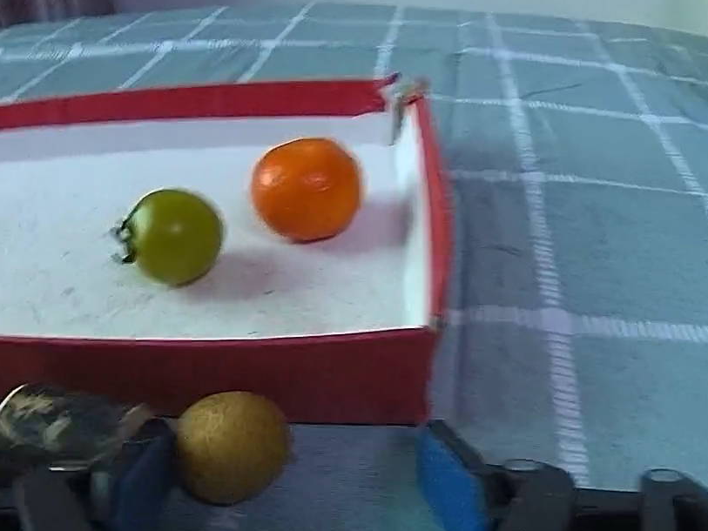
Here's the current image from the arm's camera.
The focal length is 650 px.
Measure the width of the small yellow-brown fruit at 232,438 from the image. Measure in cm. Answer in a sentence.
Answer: To fit around the small yellow-brown fruit at 232,438, the fingers should spread 2.4 cm.
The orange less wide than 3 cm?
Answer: no
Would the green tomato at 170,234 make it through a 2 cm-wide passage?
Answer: no
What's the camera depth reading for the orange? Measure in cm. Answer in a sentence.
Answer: Looking through the camera, the orange is about 24.2 cm away.
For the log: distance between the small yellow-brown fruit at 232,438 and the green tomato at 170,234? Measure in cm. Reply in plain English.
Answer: Straight-line distance, the small yellow-brown fruit at 232,438 to the green tomato at 170,234: 10.9 cm.
